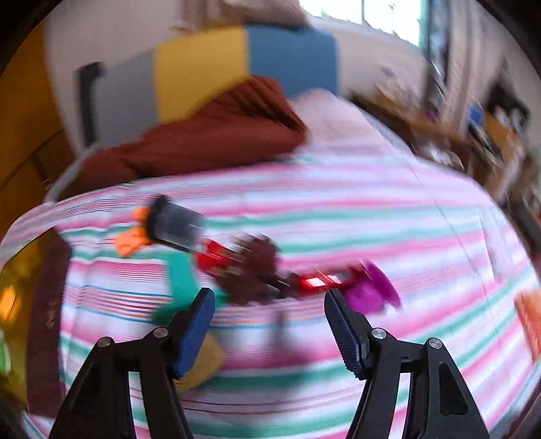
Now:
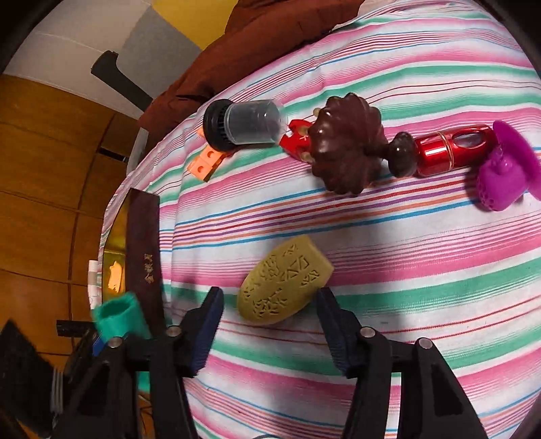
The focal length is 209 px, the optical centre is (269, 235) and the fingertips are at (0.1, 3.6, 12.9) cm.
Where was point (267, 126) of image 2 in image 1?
[192, 236]
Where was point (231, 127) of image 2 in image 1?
[164, 225]
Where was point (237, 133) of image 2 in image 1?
[165, 231]
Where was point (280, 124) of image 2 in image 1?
[201, 236]
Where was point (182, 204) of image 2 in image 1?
[95, 268]
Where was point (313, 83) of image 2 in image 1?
[236, 207]
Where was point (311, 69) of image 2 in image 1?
[239, 193]
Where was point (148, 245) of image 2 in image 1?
[52, 291]
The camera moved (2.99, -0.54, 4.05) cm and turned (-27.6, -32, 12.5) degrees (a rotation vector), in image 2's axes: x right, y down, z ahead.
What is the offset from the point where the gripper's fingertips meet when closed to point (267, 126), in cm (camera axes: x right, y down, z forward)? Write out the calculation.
In image 1: (192, 236)
Lens distortion: too large to triangulate
Depth by eye ≈ 15.7 cm
Right of the camera ≈ -0.1 cm
Down from the camera ≈ -9.1 cm
Offset = (right, down, depth) - fingertips = (-0.1, -9.1, 15.7) - (0.1, 3.6, 12.9) = (-0.2, -12.7, 2.8) cm
Would closing now pinch that exact spot? no
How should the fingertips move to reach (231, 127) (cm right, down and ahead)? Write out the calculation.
In image 1: (164, 225)
Lens distortion: too large to triangulate
Depth by eye ≈ 16.5 cm
Right of the camera ≈ -3.3 cm
Down from the camera ≈ -9.6 cm
Offset = (right, down, depth) - fingertips = (-3.3, -9.6, 16.5) - (0.1, 3.6, 12.9) = (-3.4, -13.2, 3.6) cm
Would closing now pinch that exact spot? no
